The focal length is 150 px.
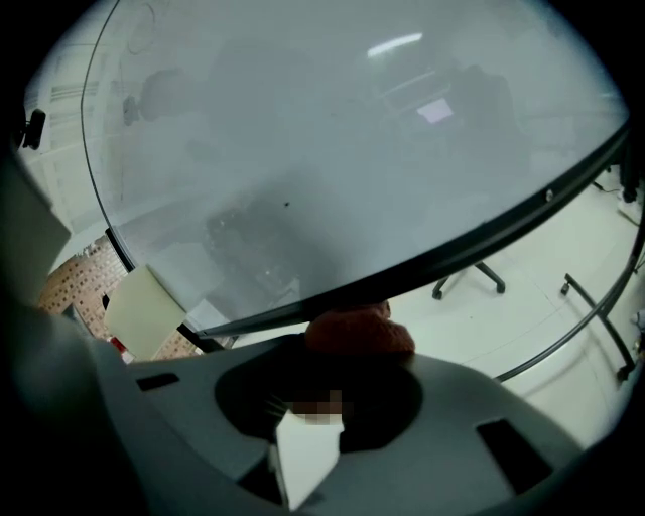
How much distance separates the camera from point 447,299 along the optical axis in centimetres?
74.1

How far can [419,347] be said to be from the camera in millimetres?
683

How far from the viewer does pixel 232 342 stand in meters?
1.87

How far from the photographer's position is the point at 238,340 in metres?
1.84

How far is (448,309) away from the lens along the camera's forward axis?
2.286 ft

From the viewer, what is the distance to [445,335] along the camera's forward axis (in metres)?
0.62

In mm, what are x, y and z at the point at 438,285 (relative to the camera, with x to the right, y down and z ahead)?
(746, 182, 798)

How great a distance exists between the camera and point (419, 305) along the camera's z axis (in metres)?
0.86

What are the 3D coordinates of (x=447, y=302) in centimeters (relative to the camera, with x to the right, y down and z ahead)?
(77.0, 27.8, 73.0)

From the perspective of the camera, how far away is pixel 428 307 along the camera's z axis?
0.80 meters

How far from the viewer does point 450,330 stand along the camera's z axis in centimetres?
62.0

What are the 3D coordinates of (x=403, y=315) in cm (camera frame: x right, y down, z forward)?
(55.8, 39.6, 89.7)
